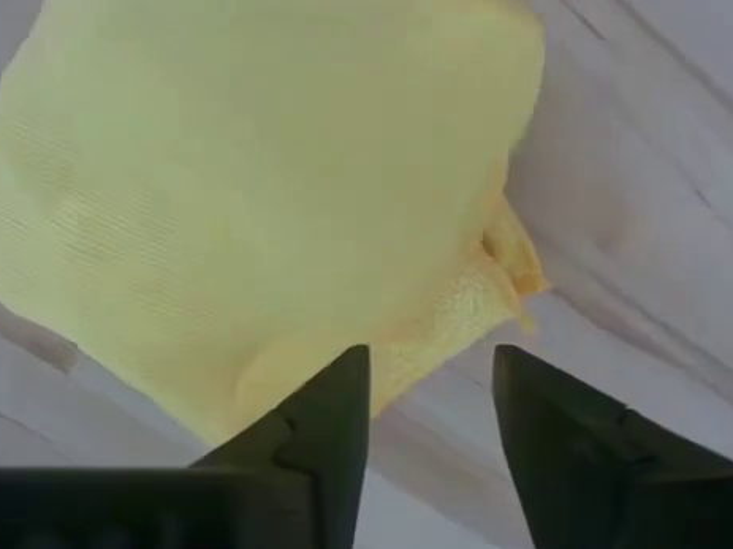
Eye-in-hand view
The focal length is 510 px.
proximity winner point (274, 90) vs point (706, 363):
point (274, 90)
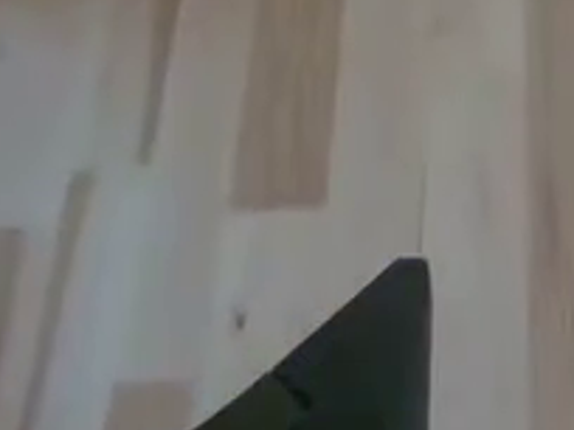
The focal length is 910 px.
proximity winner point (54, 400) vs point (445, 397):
point (445, 397)
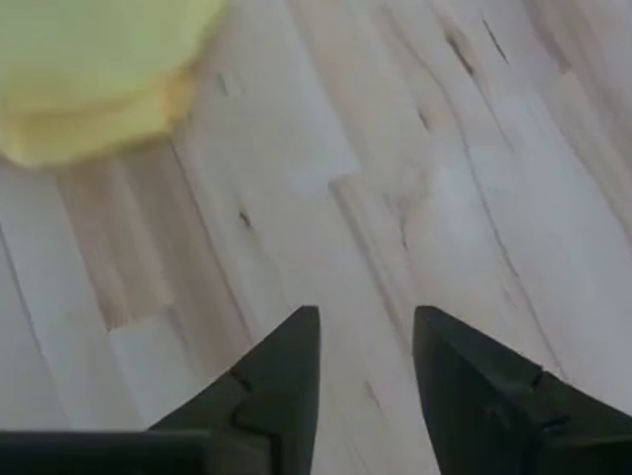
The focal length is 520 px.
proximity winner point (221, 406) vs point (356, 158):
point (221, 406)
